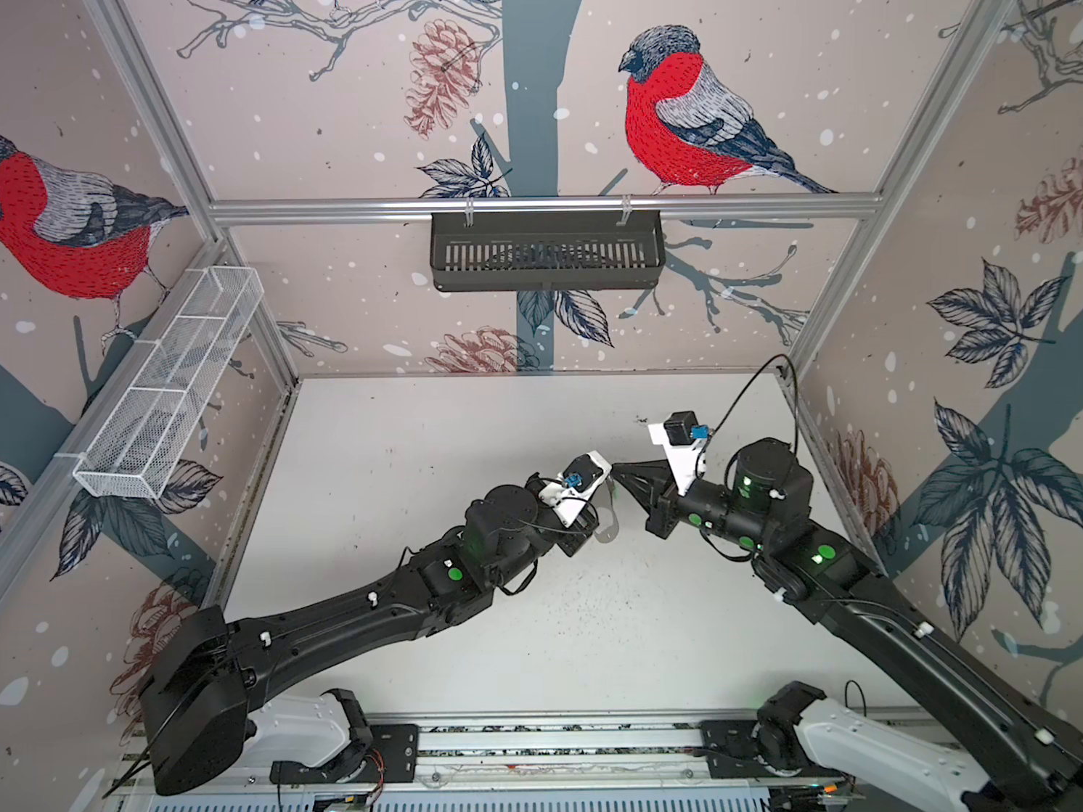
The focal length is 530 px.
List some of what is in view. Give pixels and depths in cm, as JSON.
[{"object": "aluminium base rail", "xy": [489, 774], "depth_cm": 73.6}]
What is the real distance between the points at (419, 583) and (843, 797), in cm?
64.4
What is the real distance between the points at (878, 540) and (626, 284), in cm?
67.4
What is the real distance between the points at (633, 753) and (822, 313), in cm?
93.5
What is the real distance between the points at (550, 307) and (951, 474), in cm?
77.2
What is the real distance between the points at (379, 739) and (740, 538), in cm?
57.5
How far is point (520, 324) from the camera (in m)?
1.21
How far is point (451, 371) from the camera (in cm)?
130.0
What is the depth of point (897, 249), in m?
1.00
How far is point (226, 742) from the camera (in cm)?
43.3
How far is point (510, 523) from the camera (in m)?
0.53
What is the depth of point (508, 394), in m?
1.29
